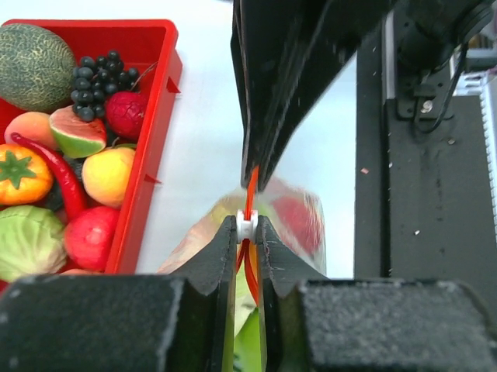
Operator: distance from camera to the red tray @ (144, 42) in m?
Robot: approx. 0.445 m
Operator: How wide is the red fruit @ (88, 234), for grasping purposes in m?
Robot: approx. 0.058 m
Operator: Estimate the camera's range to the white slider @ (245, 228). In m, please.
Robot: approx. 0.137 m
